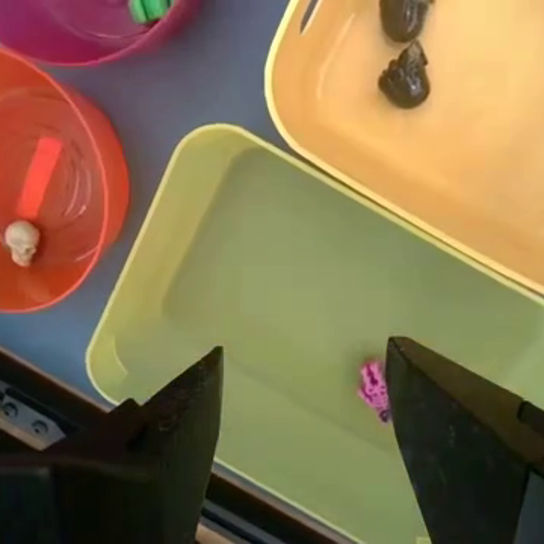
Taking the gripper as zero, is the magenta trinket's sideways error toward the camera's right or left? right
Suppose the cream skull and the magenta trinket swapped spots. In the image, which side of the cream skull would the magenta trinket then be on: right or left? left
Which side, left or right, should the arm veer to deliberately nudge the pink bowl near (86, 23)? left
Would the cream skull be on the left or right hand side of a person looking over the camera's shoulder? left
